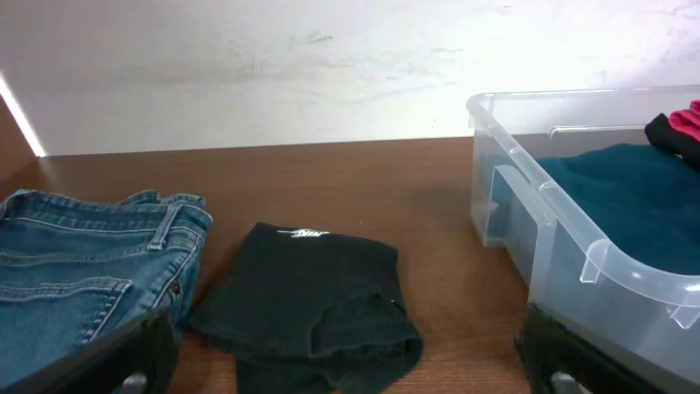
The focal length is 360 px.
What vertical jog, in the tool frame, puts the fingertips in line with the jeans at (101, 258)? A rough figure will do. Down: 12 centimeters.
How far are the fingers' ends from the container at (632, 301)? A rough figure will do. 15 centimeters.
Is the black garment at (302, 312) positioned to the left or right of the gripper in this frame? Left.
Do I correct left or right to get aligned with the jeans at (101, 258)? Left.
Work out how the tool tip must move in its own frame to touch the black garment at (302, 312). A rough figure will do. Left: 4 centimeters, down: 13 centimeters, forward: 13 centimeters.
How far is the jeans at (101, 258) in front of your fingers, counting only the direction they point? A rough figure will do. 20 centimeters.
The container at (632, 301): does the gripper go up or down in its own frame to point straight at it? Down.
